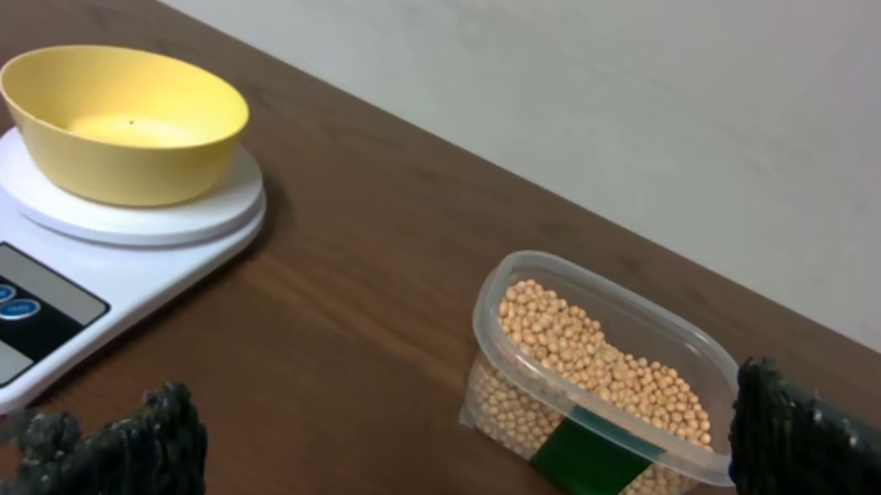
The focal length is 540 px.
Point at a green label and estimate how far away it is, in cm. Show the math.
Pixel: (588, 466)
Opposite edges: (558, 427), (628, 483)
Size in pixels = sqrt((628 - 558)**2 + (483 - 427)**2) = 90 px
Physical size ~ 4.4 cm
Distance from the camera = focal length * physical size / size in pixels = 540 * 4.4 / 90 = 26.4 cm
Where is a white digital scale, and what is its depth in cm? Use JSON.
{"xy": [58, 265], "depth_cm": 26.2}
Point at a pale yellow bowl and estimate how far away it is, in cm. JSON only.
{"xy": [127, 119], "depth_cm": 33.9}
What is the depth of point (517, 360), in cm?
25.2
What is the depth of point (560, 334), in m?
0.306
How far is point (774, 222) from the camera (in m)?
0.557
